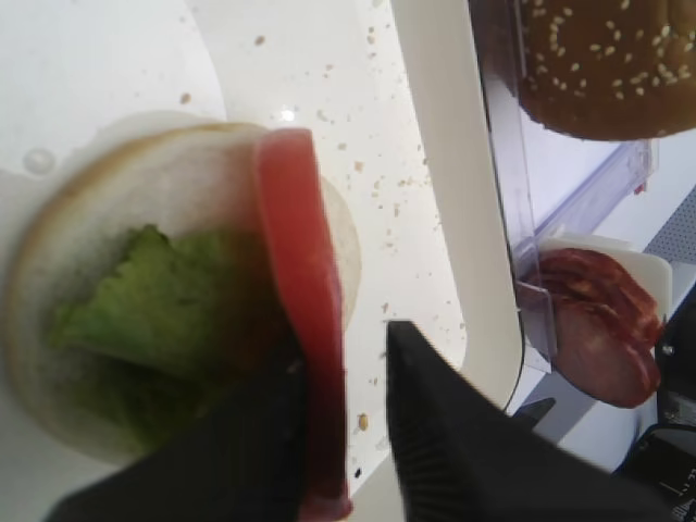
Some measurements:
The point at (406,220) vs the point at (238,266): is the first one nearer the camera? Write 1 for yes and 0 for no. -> 0
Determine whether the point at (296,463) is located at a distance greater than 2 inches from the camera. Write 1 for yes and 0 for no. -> 1
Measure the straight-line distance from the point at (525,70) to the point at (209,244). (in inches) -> approx. 4.8 inches
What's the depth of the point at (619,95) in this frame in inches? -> approx. 6.5 inches
